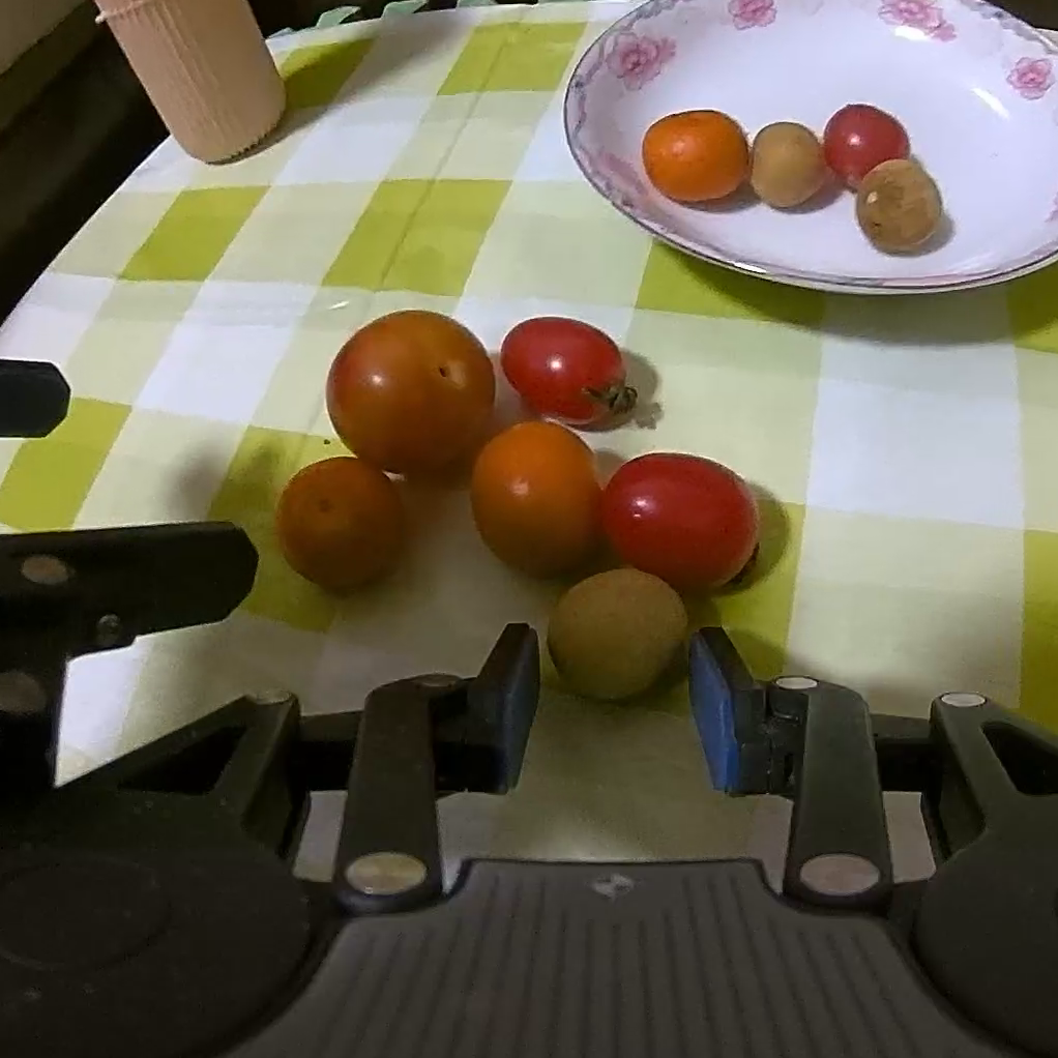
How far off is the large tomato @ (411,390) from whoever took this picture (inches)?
7.0 in
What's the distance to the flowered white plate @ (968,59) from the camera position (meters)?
0.242 m
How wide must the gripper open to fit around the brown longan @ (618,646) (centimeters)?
3.0 cm
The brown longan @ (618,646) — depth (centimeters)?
15.3 cm
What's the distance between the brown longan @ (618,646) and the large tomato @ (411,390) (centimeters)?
7.8 cm
